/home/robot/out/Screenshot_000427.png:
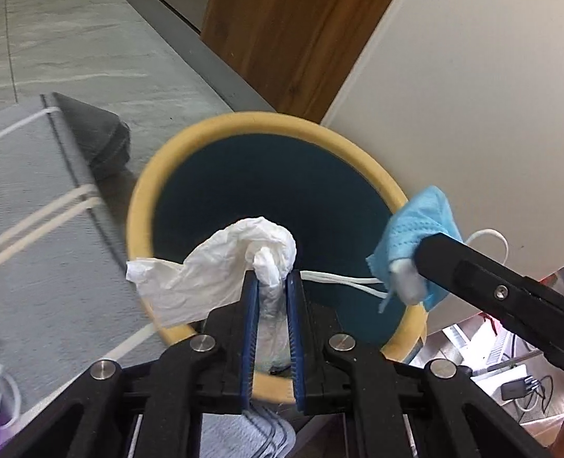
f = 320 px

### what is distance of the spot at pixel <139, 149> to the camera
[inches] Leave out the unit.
21.6

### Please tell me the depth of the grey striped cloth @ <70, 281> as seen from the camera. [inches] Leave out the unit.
7.6

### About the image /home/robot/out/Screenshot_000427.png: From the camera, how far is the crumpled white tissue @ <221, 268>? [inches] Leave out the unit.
5.7

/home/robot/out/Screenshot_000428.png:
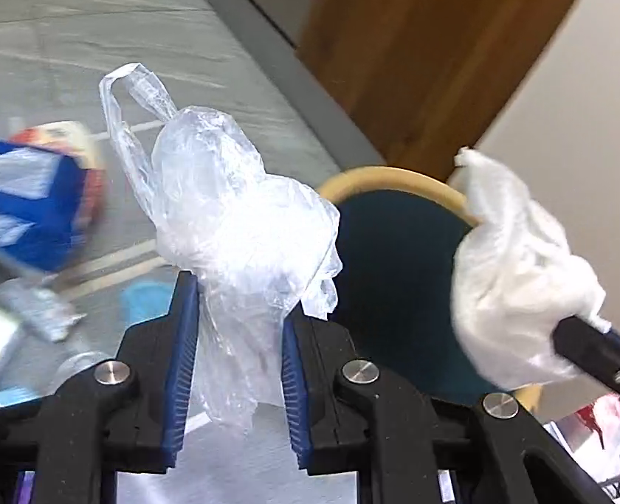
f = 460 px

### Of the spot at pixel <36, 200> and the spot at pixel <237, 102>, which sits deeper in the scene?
spot at pixel <237, 102>

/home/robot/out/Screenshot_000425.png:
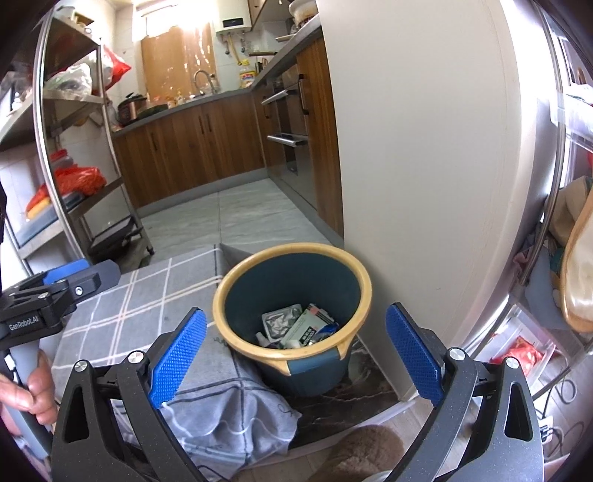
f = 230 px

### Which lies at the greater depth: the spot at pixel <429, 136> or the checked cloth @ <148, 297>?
checked cloth @ <148, 297>

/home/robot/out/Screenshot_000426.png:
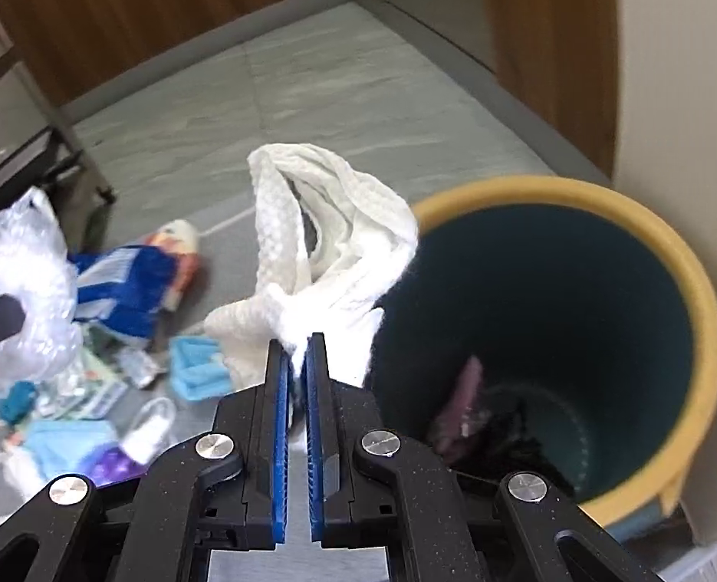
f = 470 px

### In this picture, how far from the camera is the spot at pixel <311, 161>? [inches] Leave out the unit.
5.9

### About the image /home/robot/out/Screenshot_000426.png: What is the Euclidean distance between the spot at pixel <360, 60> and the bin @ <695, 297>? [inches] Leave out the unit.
44.1

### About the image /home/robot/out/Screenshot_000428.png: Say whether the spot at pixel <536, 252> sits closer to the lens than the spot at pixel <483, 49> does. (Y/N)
Y

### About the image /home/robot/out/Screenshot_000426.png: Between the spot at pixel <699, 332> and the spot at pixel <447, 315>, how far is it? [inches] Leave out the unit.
8.9

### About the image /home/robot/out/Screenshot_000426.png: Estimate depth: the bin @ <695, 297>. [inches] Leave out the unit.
9.5

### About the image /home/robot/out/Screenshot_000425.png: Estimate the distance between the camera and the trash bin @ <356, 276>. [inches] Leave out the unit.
14.9

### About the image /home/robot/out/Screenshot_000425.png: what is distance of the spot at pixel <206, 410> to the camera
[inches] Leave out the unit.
10.0

